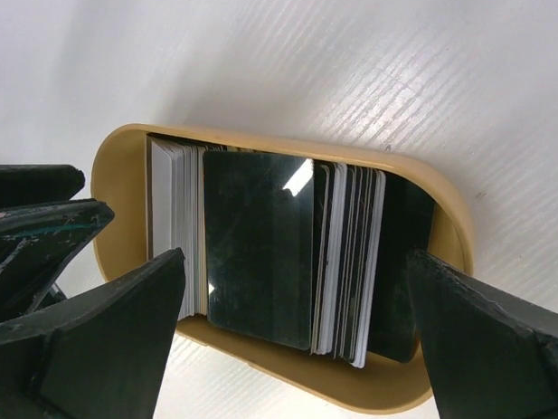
Work out whether the spot at (523, 86) or the spot at (174, 188) is the more distant one. Tell me briefly. The spot at (174, 188) lies farther out.
Tell me the distance between the spot at (557, 25) and the spot at (523, 86). Report lengths in inches. Tell me briefly. Roughly 0.9 inches in a straight line.
I want to know how far the spot at (344, 183) is from the camera. Report lengths in inches. Tell me briefly. Roughly 5.9 inches.
How far is the spot at (344, 183) from the spot at (149, 235) in inches? Tell me briefly. Around 4.8 inches.
